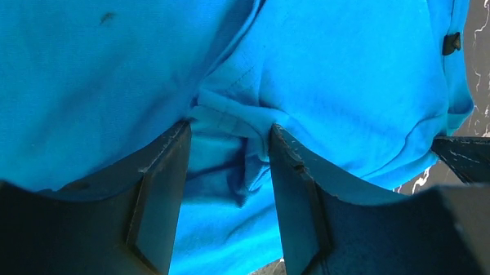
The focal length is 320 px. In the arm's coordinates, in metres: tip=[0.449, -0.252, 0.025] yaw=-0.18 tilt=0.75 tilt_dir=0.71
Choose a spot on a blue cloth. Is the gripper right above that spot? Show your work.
Blue cloth: pixel (129, 15)
Going straight down, the gripper lands at: (220, 129)
Error right in the picture ≈ -0.037 m
Error up in the picture ≈ 0.054 m
Picture right, in the arm's axes = (cos(yaw), sin(yaw)) = (cos(-0.18), sin(-0.18)) = (0.984, -0.179)
Picture up, in the arm's axes = (-sin(yaw), cos(yaw)) = (0.179, 0.984)
Move = error right · picture right + error up · picture up = -0.037 · (0.984, -0.179) + 0.054 · (0.179, 0.984) = (-0.027, 0.060) m
Goal = tip + move = (0.449, -0.252) + (-0.027, 0.060) = (0.422, -0.192) m
Distance to move = √((-0.027)² + 0.060²) = 0.066 m
Lined up (within 0.02 m)? 0.066 ≥ 0.02, so no
